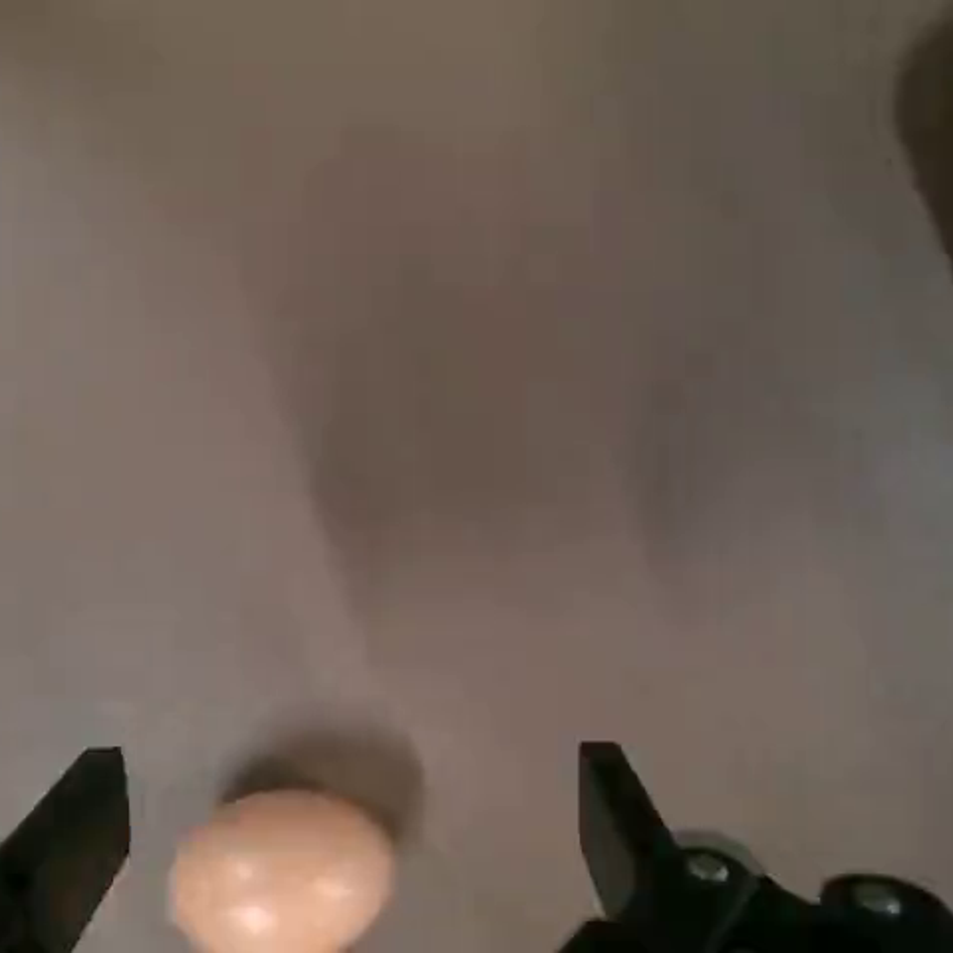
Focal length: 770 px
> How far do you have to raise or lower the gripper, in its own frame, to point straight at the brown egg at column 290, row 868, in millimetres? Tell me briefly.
Go 46 mm down.
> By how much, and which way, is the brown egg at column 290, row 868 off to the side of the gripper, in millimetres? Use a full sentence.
The left-right offset of the brown egg at column 290, row 868 with respect to the end effector is 19 mm left.
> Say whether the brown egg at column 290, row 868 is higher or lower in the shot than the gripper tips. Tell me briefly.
In the shot, the brown egg at column 290, row 868 appears lower than the gripper tips.
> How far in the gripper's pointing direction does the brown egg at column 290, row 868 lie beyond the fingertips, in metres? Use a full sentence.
Only counting the approach direction, the brown egg at column 290, row 868 is forward of the fingertip plane by 0.030 m.
